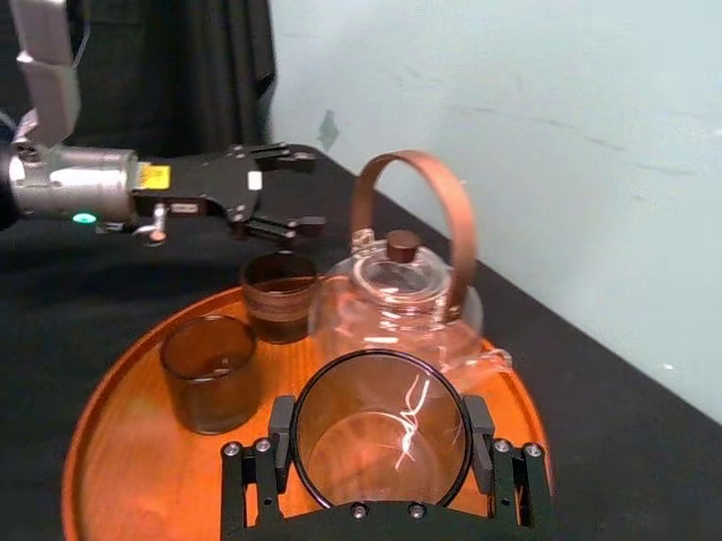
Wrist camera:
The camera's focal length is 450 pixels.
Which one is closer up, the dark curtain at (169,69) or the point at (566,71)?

The point at (566,71)

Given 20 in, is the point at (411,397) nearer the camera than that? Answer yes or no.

Yes

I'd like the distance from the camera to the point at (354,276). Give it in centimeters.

35.0 cm

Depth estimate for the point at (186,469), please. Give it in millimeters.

300 mm

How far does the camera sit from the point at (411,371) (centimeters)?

18.9 cm

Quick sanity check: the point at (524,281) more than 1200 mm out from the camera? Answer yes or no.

No

